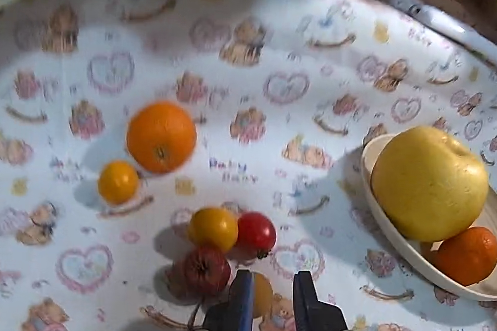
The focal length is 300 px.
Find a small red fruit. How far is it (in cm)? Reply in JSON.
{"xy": [206, 268], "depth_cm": 14.9}
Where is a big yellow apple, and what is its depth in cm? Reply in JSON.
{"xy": [428, 184], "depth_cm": 17.0}
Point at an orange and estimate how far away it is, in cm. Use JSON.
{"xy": [162, 134], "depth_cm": 18.9}
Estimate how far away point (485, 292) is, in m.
0.19
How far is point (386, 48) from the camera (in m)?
0.21
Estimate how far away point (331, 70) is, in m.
0.22
